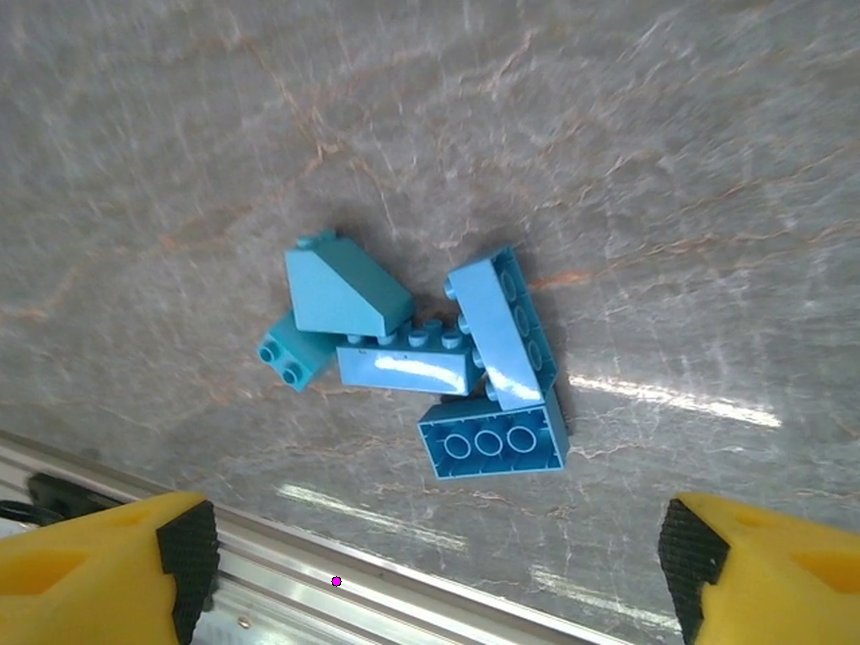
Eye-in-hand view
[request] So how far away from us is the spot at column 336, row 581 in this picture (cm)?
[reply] Around 35.0 centimeters.
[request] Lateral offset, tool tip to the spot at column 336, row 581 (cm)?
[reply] 6.7 centimeters to the left.
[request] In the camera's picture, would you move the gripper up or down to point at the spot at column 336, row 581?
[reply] Down.
